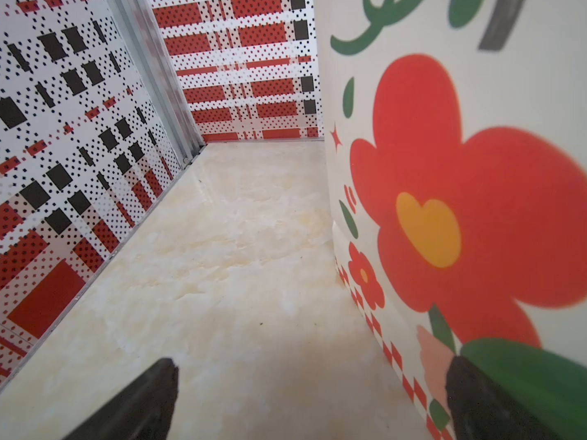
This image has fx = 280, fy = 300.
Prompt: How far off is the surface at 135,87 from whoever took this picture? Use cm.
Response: 41.7cm

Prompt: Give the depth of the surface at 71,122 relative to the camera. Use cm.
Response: 33.3cm

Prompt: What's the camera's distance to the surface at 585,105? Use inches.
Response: 1.7in

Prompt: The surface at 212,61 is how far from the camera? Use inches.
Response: 16.7in

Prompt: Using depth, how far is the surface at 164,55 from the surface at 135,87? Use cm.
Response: 6.2cm

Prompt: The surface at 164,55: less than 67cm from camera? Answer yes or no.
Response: Yes

